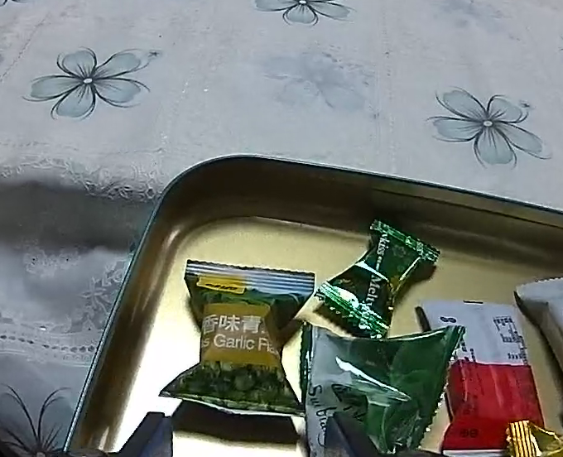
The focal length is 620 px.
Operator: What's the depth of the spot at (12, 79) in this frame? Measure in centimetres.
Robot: approximately 37.5 cm
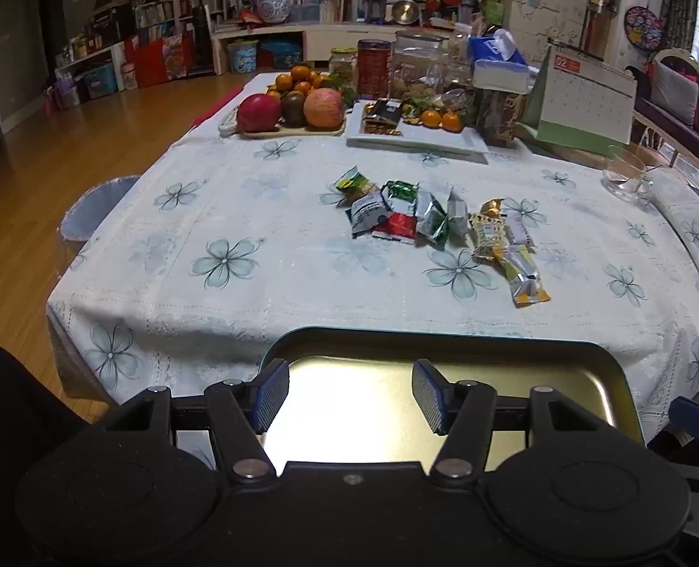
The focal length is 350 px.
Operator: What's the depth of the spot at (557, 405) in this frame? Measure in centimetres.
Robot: approximately 8.1 cm
